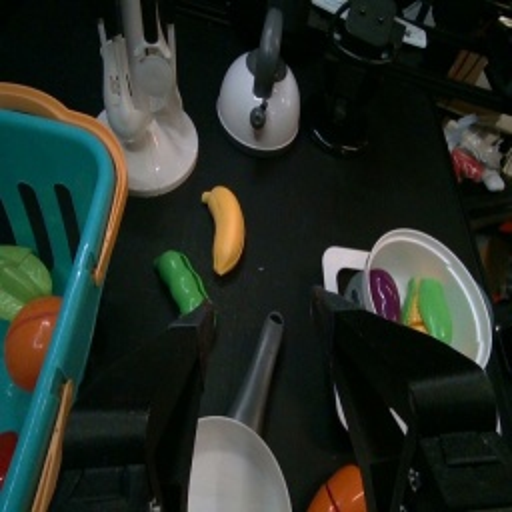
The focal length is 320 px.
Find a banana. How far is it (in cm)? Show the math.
Position in the image: (225, 227)
Edges: (214, 231), (244, 226)
Span in pixels = sqrt((244 - 214)**2 + (231 - 226)**2) = 30 px
True span ~ 3.0 cm
Depth = focal length * true span / span in pixels = 320 * 3.0 / 30 = 32.0 cm
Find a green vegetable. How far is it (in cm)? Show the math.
Position in the image: (185, 281)
Edges: (169, 287), (194, 271)
Span in pixels = sqrt((194 - 169)**2 + (287 - 271)**2) = 30 px
True span ~ 2.6 cm
Depth = focal length * true span / span in pixels = 320 * 2.6 / 30 = 27.7 cm
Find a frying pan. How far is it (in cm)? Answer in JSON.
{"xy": [241, 457], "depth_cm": 25.4}
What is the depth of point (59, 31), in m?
0.430
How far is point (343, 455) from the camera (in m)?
0.277
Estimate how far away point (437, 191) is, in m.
0.443
